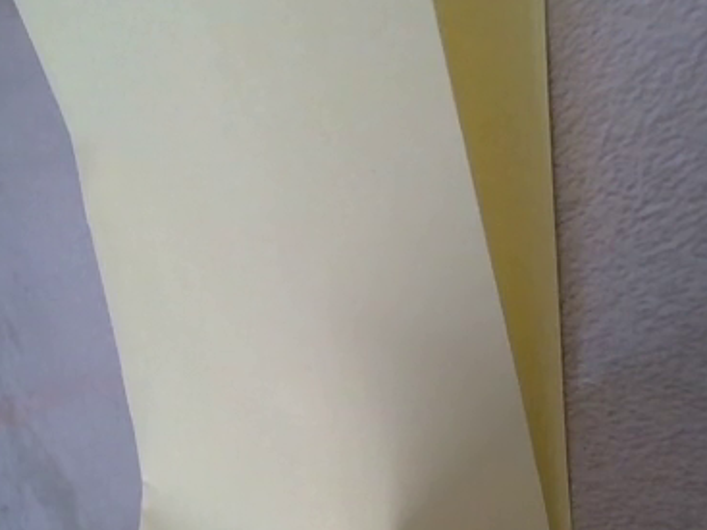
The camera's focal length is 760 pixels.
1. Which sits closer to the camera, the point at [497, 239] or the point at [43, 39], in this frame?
The point at [497, 239].
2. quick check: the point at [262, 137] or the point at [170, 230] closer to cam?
The point at [262, 137].
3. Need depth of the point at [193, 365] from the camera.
0.119 m.
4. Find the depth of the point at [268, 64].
0.083 m.
